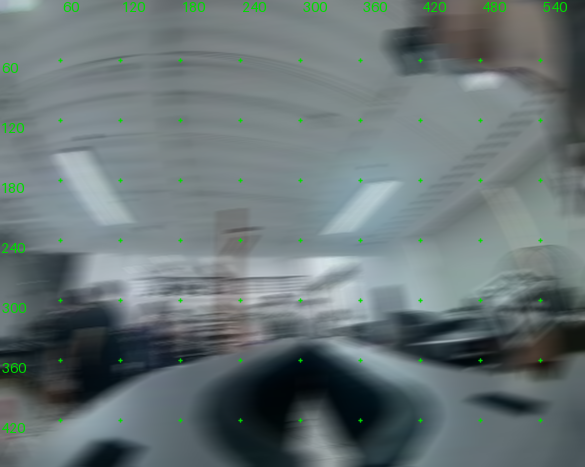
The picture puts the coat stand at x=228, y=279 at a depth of 0.63 metres.
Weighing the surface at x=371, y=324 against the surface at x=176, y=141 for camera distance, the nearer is the surface at x=176, y=141.
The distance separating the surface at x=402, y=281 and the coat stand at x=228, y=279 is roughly 3.91 metres.
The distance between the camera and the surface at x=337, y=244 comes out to 4.04 metres.
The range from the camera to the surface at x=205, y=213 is 2.65 metres.
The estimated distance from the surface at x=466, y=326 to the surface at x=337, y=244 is 3.92 metres.
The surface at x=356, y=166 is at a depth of 2.13 metres.
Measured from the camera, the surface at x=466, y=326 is 0.19 metres away.
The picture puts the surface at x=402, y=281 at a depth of 3.48 metres.
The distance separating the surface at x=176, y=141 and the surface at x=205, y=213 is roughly 1.22 metres.
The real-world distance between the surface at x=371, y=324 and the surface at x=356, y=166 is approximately 3.44 metres.
